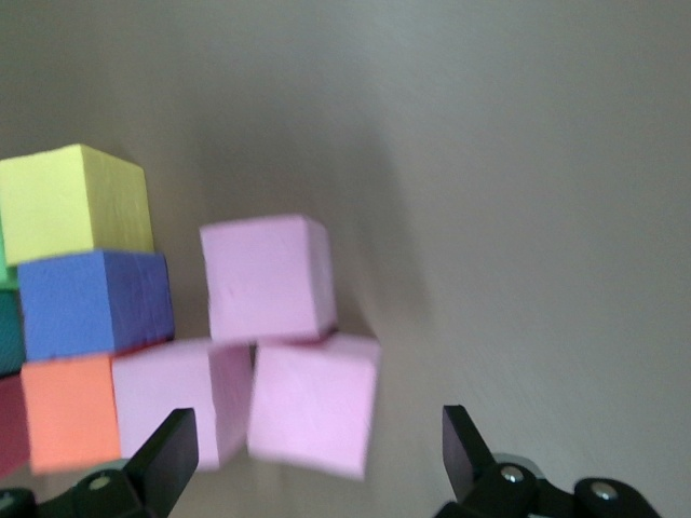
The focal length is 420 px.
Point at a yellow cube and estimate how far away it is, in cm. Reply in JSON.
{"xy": [72, 199], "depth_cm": 24.0}
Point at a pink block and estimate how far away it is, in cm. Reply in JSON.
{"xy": [313, 399], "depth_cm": 21.4}
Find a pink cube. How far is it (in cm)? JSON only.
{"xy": [202, 375], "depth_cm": 22.4}
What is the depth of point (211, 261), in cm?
22.6
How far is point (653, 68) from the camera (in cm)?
25.4
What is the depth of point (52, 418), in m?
0.24
